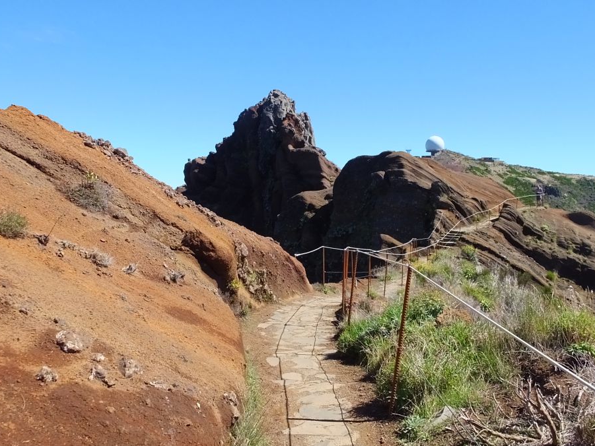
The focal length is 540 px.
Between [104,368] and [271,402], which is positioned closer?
[104,368]

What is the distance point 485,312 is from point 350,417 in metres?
3.09

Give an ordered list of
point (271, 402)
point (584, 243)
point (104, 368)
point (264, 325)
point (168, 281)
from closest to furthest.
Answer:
point (104, 368)
point (271, 402)
point (168, 281)
point (264, 325)
point (584, 243)

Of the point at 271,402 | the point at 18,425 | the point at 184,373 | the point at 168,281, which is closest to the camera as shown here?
the point at 18,425

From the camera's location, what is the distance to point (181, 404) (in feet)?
15.4

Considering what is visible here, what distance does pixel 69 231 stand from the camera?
7.55m

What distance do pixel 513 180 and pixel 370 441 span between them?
206 ft

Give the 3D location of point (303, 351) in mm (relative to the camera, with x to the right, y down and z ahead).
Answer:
(105, 2211, 9376)

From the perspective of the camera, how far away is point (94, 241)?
25.6 ft

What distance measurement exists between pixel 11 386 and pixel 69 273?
8.05 feet

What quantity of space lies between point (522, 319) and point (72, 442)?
4930 millimetres

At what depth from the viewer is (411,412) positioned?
18.7 ft

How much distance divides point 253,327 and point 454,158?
66466 millimetres

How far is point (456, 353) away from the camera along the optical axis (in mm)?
6229

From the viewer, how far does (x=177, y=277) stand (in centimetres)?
858

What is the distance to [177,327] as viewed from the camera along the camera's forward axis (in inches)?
262

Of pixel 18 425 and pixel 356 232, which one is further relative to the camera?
pixel 356 232

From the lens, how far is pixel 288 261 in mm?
16610

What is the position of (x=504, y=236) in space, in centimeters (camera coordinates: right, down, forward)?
(973, 64, 2535)

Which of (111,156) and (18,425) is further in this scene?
(111,156)

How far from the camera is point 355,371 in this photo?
799 centimetres

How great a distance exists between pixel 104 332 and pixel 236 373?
1.97 m

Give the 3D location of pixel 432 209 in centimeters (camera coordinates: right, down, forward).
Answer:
(680, -68, 2715)
